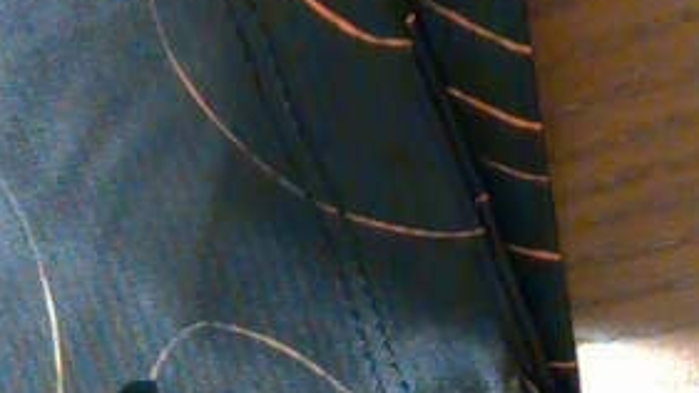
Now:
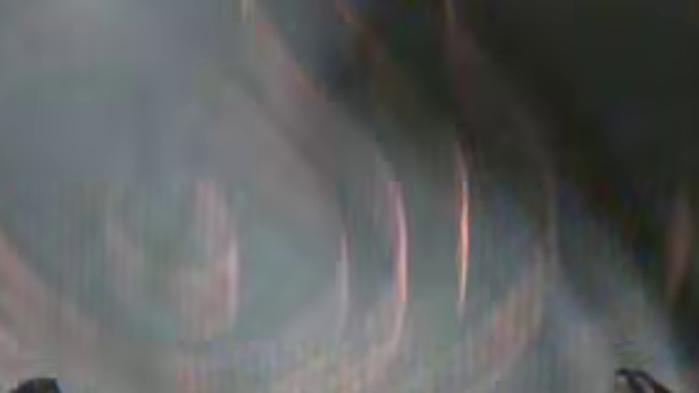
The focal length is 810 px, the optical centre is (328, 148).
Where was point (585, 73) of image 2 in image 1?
out of view
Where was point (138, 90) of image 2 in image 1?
out of view
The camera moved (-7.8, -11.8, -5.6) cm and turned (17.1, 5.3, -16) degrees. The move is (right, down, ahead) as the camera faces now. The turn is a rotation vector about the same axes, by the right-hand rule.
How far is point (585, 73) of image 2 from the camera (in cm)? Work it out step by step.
Same point in image 1: out of view, so can't triangulate
Depth: about 15.4 cm
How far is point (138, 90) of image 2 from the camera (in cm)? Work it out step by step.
Same point in image 1: out of view, so can't triangulate
Depth: about 16.7 cm
